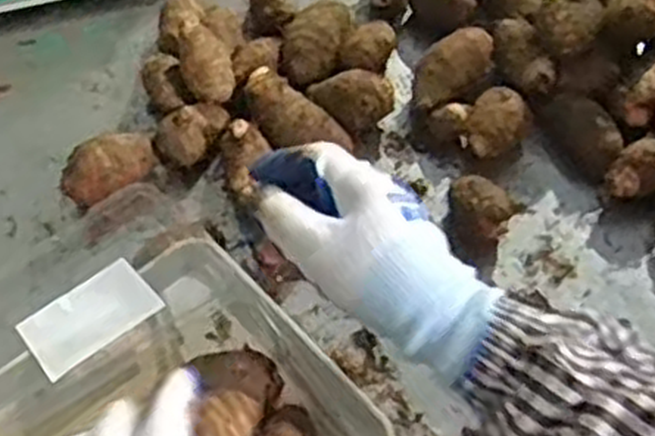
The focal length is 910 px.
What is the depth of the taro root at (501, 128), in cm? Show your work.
Opposite edges: (496, 86), (496, 161)
Real size ≈ 6.4 cm
Size in pixels = 161 - 86 = 75 px
Depth = focal length × real size / size in pixels = 910 × 6.4 / 75 = 77.7 cm
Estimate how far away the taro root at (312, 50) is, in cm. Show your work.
Opposite edges: (333, 0), (301, 90)
Real size ≈ 8.8 cm
Size in pixels = √((333 - 301)² + (90 - 0)²) = 96 px
Depth = focal length × real size / size in pixels = 910 × 8.8 / 96 = 83.4 cm
